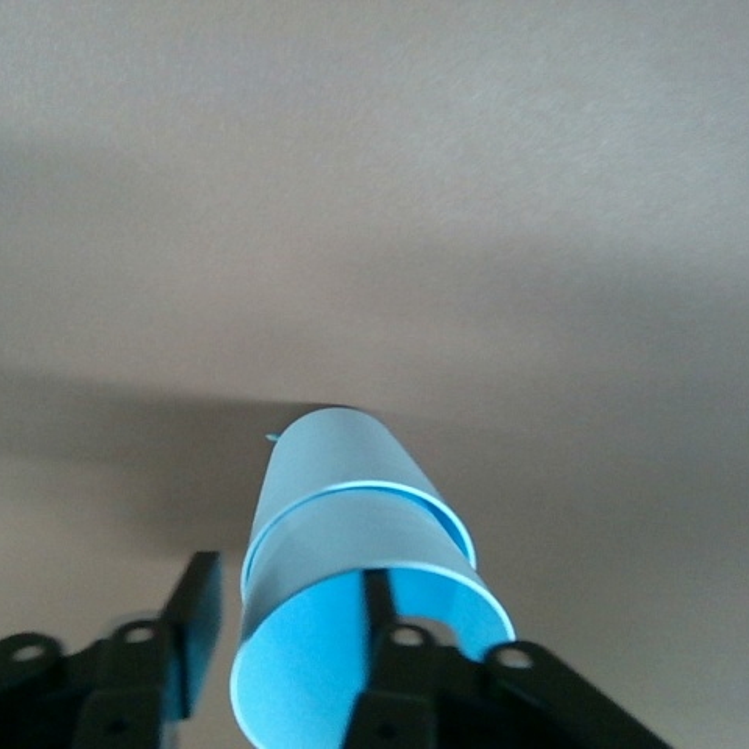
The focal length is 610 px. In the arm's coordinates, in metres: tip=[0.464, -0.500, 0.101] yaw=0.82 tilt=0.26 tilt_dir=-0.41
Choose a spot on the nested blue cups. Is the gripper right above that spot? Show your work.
Nested blue cups: at (351, 585)
Spot straight below the gripper: (288, 609)
Error right in the picture ~ 0.017 m
Error up in the picture ~ 0.013 m
Picture right, in the arm's axes = (cos(yaw), sin(yaw)) = (cos(0.82), sin(0.82)) = (0.682, 0.731)
Picture up, in the arm's axes = (-sin(yaw), cos(yaw)) = (-0.731, 0.682)
Move = error right * picture right + error up * picture up = 0.017 * (0.682, 0.731) + 0.013 * (-0.731, 0.682) = (0.002, 0.021) m
New position = tip + move = (0.464, -0.500) + (0.002, 0.021) = (0.466, -0.479) m
Length of the move = sqrt(0.002**2 + 0.021**2) = 0.021 m
Lined up (within 0.02 m)? 0.021 >= 0.02, so no
